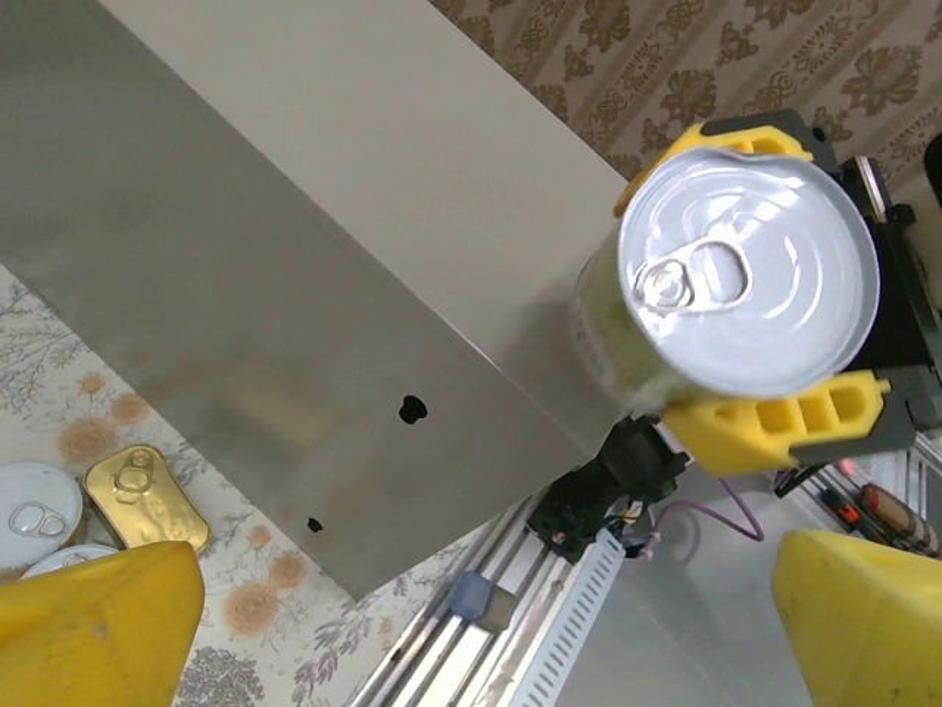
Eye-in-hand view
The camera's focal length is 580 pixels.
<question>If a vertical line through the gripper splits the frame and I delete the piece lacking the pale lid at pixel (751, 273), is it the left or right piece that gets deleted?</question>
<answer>Left</answer>
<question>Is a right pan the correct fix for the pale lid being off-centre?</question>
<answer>Yes</answer>
